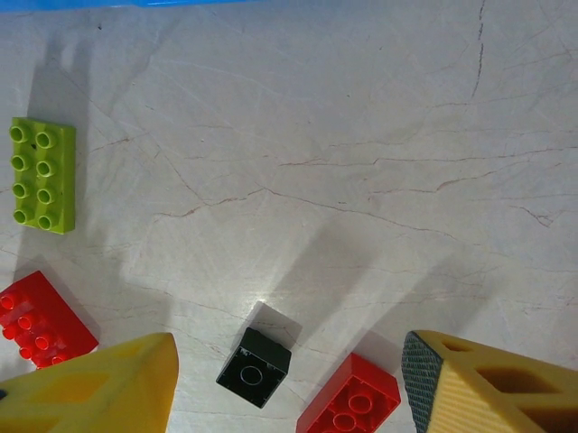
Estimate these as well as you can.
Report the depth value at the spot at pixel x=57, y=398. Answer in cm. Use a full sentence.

In camera coordinates, the spot at pixel x=57, y=398 has a depth of 6.8 cm.

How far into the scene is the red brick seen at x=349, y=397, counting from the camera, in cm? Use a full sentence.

The red brick seen at x=349, y=397 lies at roughly 20.0 cm from the camera.

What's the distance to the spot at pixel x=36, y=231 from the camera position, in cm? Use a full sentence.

The camera is separated from the spot at pixel x=36, y=231 by 22.4 cm.

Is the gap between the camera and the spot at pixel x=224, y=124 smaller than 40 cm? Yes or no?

Yes.

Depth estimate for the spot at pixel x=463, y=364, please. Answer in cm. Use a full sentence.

The estimated depth of the spot at pixel x=463, y=364 from the camera is 7.0 cm.

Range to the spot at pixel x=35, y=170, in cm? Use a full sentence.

Looking through the camera, the spot at pixel x=35, y=170 is about 20.2 cm away.

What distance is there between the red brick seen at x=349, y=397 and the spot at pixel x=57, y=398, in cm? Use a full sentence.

Going straight from the red brick seen at x=349, y=397 to the spot at pixel x=57, y=398 covers 16.8 cm.

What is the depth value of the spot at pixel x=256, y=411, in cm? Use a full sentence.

The camera depth at the spot at pixel x=256, y=411 is 23.7 cm.

